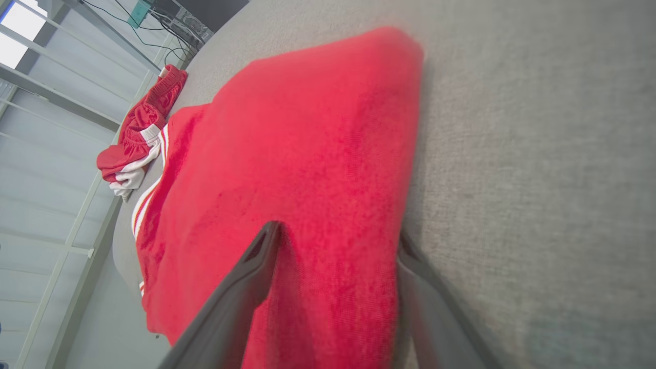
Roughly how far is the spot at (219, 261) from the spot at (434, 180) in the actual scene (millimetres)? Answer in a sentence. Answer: distance from the spot at (219, 261) to the spot at (434, 180) is roughly 104 millimetres
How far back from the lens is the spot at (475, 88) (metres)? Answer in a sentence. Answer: The depth of the spot at (475, 88) is 0.090 metres.
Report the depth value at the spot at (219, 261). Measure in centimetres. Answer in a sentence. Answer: Measured from the camera, the spot at (219, 261) is 12.3 centimetres away.
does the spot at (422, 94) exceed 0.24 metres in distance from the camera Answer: Nope
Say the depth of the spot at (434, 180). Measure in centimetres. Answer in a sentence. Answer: The camera is separated from the spot at (434, 180) by 8.8 centimetres.
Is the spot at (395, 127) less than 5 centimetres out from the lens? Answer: Nope
